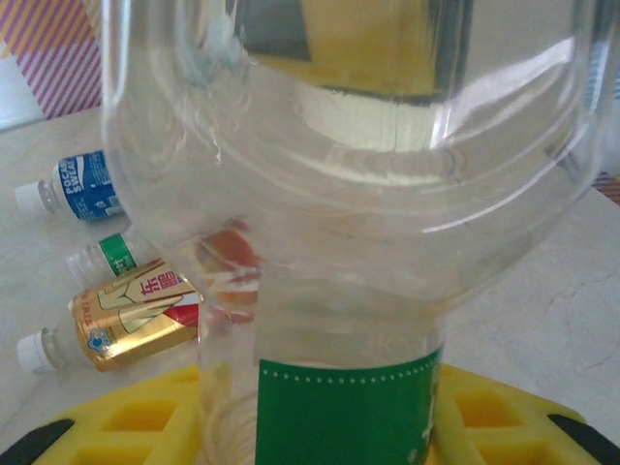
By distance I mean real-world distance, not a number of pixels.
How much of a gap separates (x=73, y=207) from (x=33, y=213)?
0.139ft

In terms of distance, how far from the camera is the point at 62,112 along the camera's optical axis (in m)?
0.480

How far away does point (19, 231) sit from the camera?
0.373m

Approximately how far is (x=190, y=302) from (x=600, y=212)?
511 mm

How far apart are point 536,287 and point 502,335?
0.261 ft

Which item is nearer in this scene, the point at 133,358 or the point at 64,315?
the point at 133,358

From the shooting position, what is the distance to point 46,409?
11.28 inches

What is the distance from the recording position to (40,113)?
466mm

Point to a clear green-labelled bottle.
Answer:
(339, 242)

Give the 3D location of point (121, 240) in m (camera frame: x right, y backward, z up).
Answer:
(-0.157, -0.324, -0.006)

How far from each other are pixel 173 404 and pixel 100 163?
34.3 cm

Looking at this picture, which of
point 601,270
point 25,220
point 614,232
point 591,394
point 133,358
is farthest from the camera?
point 614,232

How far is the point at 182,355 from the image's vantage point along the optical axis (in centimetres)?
32.1

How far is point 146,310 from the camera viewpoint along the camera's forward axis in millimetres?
275

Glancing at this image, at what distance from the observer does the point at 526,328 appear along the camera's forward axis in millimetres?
372

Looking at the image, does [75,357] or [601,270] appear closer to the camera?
[75,357]

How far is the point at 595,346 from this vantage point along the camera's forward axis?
369 mm

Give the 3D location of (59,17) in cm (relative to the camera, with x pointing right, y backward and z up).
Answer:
(-26.7, -41.1, 23.6)

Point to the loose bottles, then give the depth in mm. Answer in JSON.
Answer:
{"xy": [126, 315], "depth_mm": 271}
